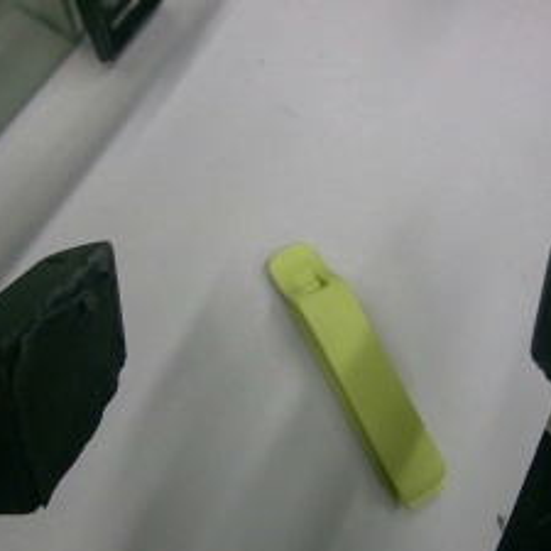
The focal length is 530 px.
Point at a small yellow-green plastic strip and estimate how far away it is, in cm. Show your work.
Location: (358, 368)
Opposite edges: (291, 246), (429, 497)
Size in the image = √((429 − 291)² + (497 − 246)²) = 286 px
Physical size ≈ 6.7 cm
Distance from the camera = focal length × physical size / size in the image = 530 × 6.7 / 286 = 12.4 cm
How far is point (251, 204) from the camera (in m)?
0.134
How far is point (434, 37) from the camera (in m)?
0.156
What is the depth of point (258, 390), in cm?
12.4
